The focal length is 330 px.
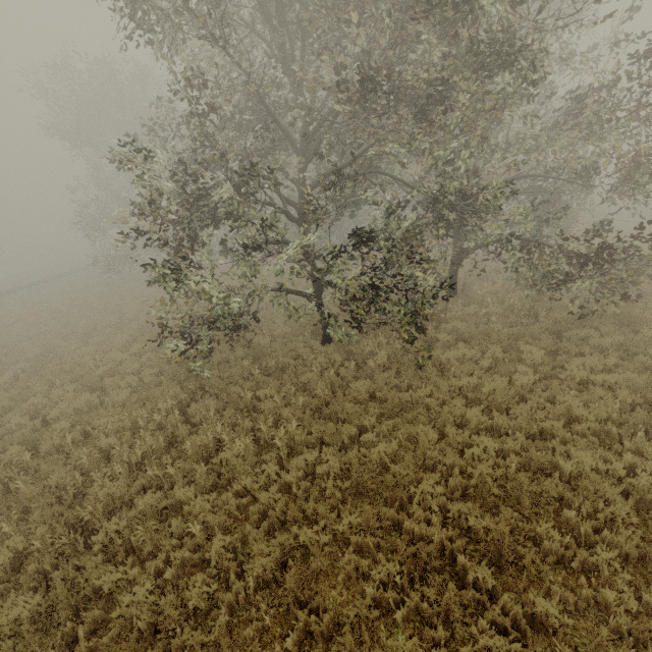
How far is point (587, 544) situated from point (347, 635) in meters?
3.89

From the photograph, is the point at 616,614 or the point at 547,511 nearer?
the point at 616,614

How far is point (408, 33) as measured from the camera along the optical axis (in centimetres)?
712

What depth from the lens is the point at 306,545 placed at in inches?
221

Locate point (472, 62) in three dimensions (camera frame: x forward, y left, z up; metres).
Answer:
(6.20, -2.78, 5.01)

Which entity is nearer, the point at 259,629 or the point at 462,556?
the point at 259,629

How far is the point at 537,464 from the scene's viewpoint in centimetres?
619

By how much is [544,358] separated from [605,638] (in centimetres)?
649

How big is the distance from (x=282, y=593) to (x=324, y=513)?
51.7 inches

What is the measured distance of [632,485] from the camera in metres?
5.42

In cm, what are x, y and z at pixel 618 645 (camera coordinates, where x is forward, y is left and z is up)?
(388, -349, -380)

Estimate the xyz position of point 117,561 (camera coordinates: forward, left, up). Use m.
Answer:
(5.60, 3.58, -4.05)

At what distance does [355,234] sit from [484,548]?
593cm

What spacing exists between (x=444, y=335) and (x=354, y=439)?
17.4 ft

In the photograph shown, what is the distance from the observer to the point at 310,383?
9883 mm

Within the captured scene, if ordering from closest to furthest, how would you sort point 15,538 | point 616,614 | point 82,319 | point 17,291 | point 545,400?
point 616,614, point 15,538, point 545,400, point 82,319, point 17,291

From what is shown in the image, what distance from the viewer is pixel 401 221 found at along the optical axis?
9.71 metres

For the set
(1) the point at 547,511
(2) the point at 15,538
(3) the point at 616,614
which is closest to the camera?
(3) the point at 616,614

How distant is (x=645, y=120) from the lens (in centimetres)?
852

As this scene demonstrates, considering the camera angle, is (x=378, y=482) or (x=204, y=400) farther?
(x=204, y=400)

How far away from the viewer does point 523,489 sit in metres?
5.47

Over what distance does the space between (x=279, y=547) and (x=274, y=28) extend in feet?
40.1

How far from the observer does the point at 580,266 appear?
1007 cm
